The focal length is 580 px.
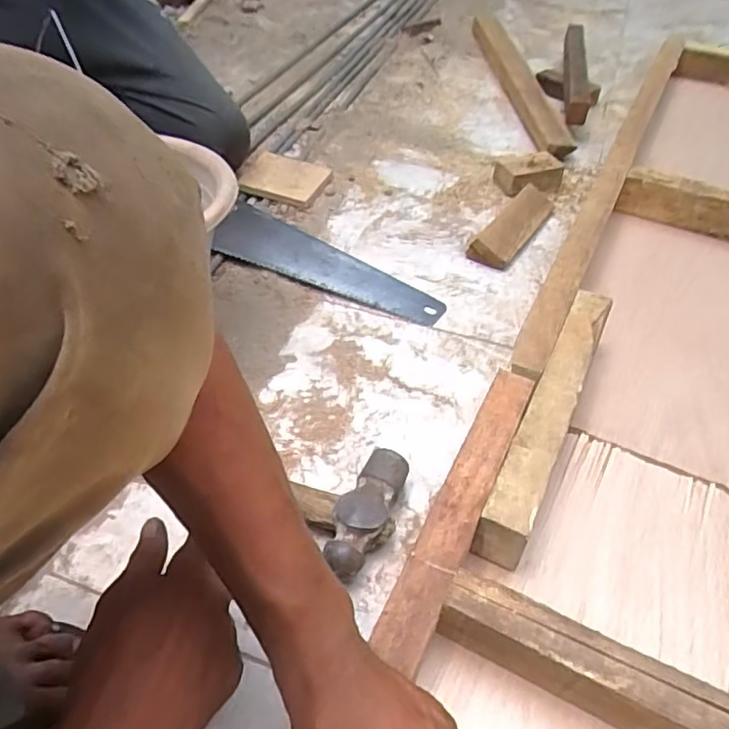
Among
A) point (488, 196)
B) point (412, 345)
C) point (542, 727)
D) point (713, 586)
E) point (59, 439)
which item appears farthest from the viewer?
point (488, 196)

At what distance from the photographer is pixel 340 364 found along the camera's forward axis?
645 millimetres

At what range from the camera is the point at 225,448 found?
10.81 inches

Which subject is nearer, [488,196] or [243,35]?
[488,196]

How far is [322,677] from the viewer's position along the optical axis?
0.279 meters

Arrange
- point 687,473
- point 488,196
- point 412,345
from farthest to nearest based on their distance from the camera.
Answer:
point 488,196 → point 412,345 → point 687,473

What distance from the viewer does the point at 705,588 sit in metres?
0.447

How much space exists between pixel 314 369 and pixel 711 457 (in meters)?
0.399

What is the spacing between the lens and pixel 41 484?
0.151 m

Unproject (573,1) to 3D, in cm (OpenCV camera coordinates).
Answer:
(65.4, -113.8, 180.4)

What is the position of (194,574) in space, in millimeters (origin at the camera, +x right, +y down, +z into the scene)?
(-107, 132, 361)

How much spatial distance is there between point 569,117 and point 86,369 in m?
1.112

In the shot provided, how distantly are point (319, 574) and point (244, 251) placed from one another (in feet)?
1.848

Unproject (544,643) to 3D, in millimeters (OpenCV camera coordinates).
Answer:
(115, 178, 367)

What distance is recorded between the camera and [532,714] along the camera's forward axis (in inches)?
15.43

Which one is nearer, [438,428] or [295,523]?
[295,523]

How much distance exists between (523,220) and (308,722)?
71.3 cm

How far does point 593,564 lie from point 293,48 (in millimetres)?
1425

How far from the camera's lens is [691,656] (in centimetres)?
41.9

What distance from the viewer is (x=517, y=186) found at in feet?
2.916

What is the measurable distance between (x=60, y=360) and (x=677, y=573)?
19.18 inches

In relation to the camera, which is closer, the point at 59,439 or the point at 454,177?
the point at 59,439

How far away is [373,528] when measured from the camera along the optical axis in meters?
0.466
